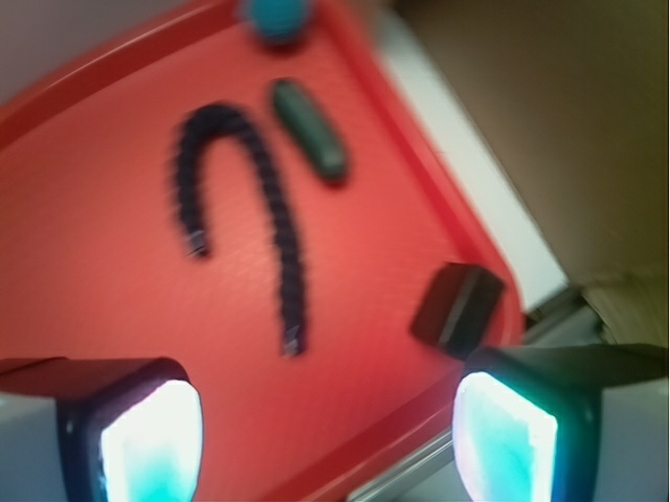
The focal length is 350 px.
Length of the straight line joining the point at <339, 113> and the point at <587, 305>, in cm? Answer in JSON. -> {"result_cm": 20.2}
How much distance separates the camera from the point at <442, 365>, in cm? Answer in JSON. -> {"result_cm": 20.3}
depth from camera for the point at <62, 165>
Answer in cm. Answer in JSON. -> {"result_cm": 21.1}
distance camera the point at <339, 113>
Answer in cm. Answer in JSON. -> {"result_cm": 22.8}
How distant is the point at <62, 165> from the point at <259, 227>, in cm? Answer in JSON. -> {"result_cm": 13.4}
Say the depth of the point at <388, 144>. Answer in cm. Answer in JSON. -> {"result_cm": 22.5}
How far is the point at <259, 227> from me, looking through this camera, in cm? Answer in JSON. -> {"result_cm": 21.2}
